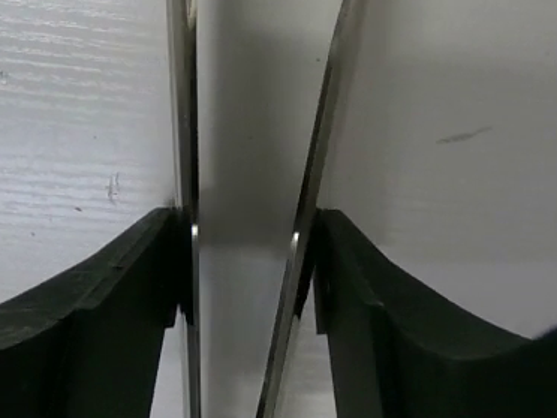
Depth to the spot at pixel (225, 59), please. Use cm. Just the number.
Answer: 13.1
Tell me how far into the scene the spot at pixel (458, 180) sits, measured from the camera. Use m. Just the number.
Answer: 0.145
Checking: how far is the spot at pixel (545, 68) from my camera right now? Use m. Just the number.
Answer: 0.132
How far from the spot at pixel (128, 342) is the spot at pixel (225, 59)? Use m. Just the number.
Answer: 0.065
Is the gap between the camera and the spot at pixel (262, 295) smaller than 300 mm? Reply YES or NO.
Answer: YES
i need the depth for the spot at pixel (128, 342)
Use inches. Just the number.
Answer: 4.0
